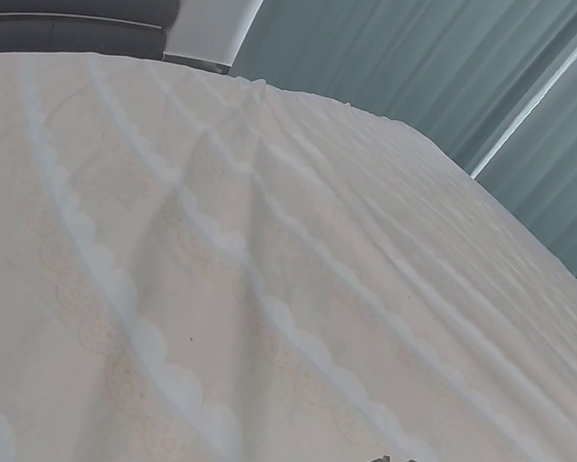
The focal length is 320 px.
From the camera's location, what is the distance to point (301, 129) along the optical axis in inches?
18.69

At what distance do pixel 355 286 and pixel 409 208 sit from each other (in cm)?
23.2

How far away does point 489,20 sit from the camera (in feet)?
3.616

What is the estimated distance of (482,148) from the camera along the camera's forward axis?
1221mm

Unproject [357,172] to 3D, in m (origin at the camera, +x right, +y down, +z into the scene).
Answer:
(0.090, -0.081, 0.440)

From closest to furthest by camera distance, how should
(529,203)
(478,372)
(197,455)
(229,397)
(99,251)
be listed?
(197,455)
(229,397)
(99,251)
(478,372)
(529,203)

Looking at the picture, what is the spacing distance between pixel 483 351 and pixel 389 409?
139 millimetres

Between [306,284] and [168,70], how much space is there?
377 millimetres

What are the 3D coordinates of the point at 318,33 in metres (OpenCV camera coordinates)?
(0.098, -1.042, 1.649)

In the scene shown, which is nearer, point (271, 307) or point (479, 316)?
point (271, 307)

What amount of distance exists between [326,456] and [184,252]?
5.30 inches

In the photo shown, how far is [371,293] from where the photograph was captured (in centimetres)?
23.9

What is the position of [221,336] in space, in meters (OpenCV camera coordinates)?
(-0.034, 0.049, 0.157)

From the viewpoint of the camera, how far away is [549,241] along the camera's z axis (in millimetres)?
1078

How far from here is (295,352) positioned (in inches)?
6.66

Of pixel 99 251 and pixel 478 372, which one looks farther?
pixel 478 372

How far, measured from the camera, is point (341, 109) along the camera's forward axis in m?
0.732

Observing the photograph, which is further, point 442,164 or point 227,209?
point 442,164

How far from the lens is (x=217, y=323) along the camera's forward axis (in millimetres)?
163

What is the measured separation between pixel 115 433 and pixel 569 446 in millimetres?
335

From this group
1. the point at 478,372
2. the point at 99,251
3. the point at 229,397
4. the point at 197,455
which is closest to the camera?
the point at 197,455

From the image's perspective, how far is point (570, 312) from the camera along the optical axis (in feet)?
1.501

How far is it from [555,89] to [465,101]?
0.381m
